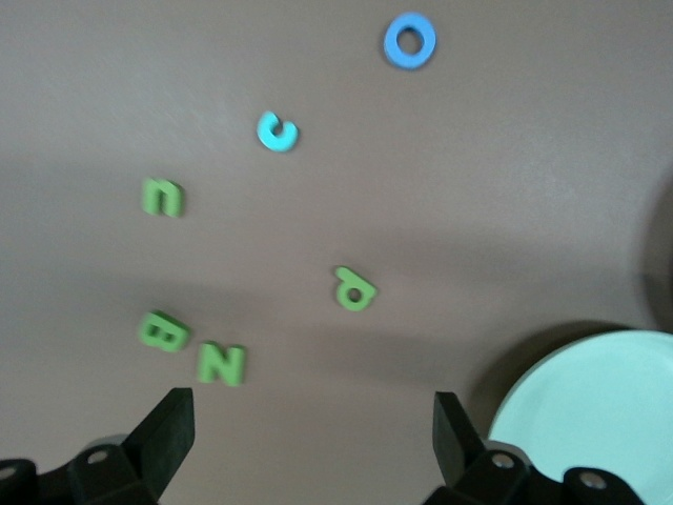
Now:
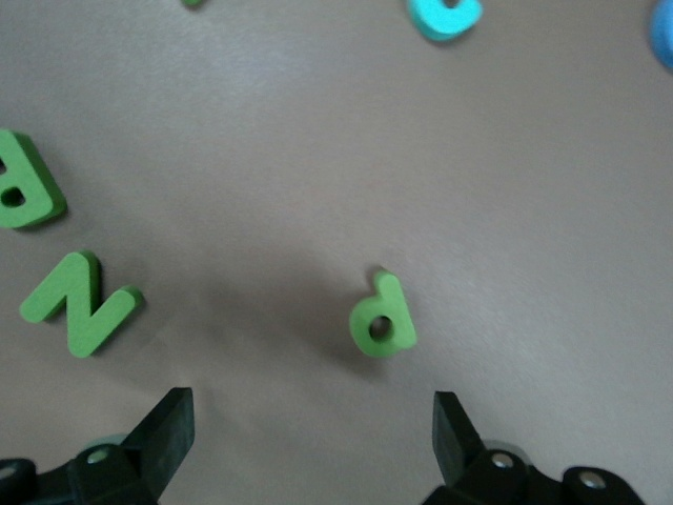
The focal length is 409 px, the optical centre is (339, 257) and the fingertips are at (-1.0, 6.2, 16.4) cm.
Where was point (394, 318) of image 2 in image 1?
[357, 286]
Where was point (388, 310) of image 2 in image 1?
[352, 285]
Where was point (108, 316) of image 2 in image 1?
[233, 362]
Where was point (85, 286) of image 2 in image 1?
[216, 355]
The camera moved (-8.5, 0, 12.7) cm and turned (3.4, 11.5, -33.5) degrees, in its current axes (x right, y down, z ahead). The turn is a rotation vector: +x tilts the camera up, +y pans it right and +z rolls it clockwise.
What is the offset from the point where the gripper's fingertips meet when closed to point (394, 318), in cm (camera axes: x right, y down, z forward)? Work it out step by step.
In image 1: (357, 286)
Lens distortion: small
Without the rotation = (357, 286) rotated by (-3.4, -11.5, 33.5) degrees = (252, 291)
Parallax in x = 252 - 394 = -142 px
Pixels from centre = 252 - 339 = -87 px
Depth = (focal length · move right - pixels from centre · move ahead) / parallax = (409 · (-8.5) - (-87) · 12.7) / (-142) = (-3476.5 - (-1104.9)) / (-142) = -2371.6 / (-142) = 16.7 cm
Right of the camera = (x - centre x) · depth / focal length = (394 - 339) · 16.7 / 409 = 2.2 cm
Down from the camera = (y - centre y) · depth / focal length = (318 - 257) · 16.7 / 409 = 2.5 cm
Offset = (right, down, depth) - fingertips = (2.2, 2.5, 16.7) - (-1.0, 6.2, 16.4) = (3.2, -3.7, 0.3) cm
Between the fingers? no
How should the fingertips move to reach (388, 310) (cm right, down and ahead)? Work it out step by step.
In image 1: (352, 285)
Lens distortion: small
Without the rotation = (352, 285) rotated by (-3.4, -11.5, 33.5) degrees = (249, 288)
Parallax in x = 249 - 388 = -139 px
Pixels from centre = 249 - 339 = -90 px
Depth = (focal length · move right - pixels from centre · move ahead) / parallax = (409 · (-8.5) - (-90) · 12.7) / (-139) = (-3476.5 - (-1143)) / (-139) = -2333.5 / (-139) = 16.8 cm
Right of the camera = (x - centre x) · depth / focal length = (388 - 339) · 16.8 / 409 = 2.0 cm
Down from the camera = (y - centre y) · depth / focal length = (310 - 257) · 16.8 / 409 = 2.2 cm
Offset = (right, down, depth) - fingertips = (2.0, 2.2, 16.8) - (-1.0, 6.2, 16.4) = (3.0, -4.0, 0.4) cm
Between the fingers? no
